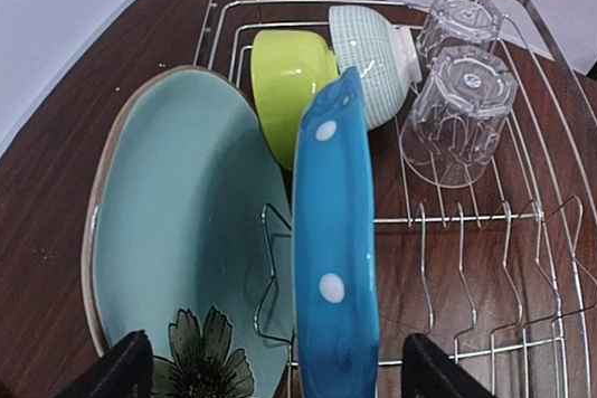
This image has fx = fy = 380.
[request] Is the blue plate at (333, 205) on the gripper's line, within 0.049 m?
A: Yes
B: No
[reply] A
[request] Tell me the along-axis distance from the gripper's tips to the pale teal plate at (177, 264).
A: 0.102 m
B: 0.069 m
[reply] B
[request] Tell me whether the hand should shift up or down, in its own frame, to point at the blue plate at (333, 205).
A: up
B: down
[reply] A
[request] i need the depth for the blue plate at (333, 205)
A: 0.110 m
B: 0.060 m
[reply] A
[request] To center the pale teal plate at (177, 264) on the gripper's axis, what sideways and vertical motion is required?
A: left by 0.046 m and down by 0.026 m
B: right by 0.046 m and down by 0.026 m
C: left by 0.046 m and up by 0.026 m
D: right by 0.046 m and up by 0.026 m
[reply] A
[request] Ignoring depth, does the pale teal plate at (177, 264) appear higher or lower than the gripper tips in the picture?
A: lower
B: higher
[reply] B
